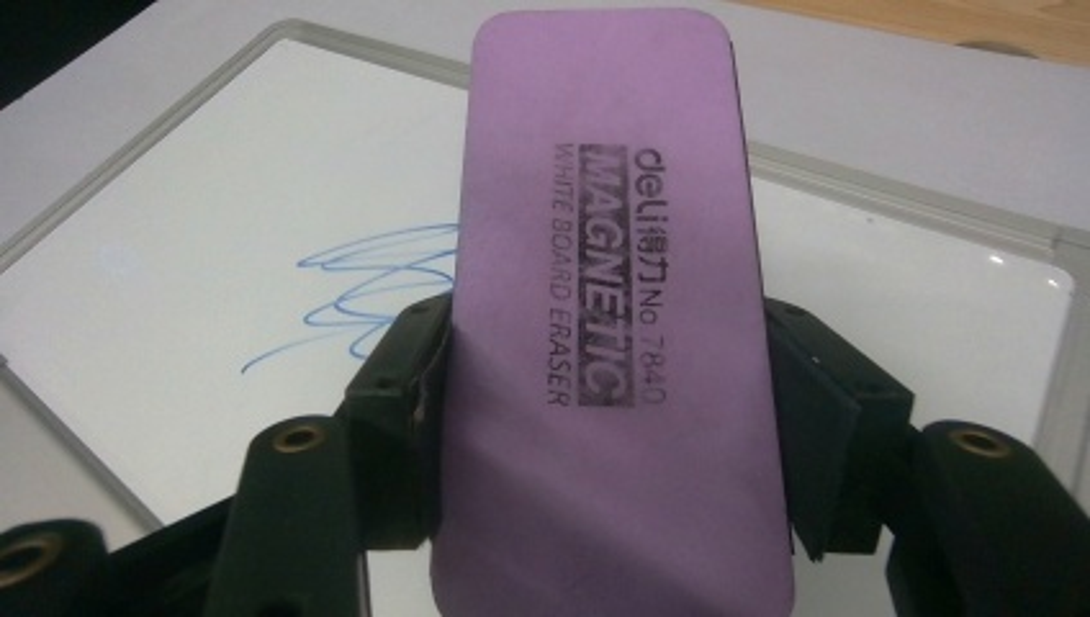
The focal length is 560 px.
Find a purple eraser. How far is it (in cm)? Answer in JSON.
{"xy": [615, 512], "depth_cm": 7.8}
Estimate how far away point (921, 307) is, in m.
0.190
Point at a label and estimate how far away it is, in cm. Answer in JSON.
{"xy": [610, 204], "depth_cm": 9.0}
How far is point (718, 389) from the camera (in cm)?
8.2
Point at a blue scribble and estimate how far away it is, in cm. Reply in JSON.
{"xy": [399, 263], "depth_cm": 23.9}
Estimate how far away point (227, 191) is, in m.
0.284
